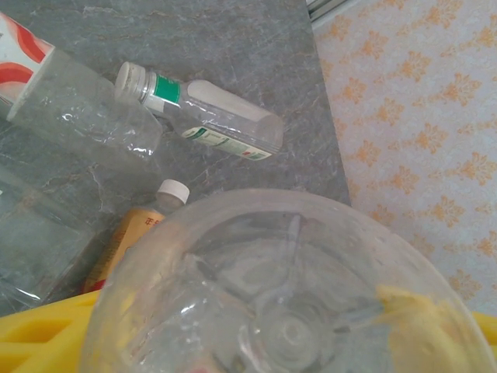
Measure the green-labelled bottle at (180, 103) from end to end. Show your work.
Real span ≈ 20.5 cm
Edges: (116, 82), (282, 138)
Span in pixels = √((282 - 116)² + (138 - 82)²) = 175 px
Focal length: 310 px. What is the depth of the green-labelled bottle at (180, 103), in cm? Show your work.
Distance from the camera = focal length · real span / span in pixels = 310 · 20.5 / 175 = 36.3 cm
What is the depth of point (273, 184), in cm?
47.9
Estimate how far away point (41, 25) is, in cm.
28.3
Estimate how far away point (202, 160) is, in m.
0.390
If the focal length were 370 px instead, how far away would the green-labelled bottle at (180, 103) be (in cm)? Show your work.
Distance from the camera = focal length · real span / span in pixels = 370 · 20.5 / 175 = 43.3 cm
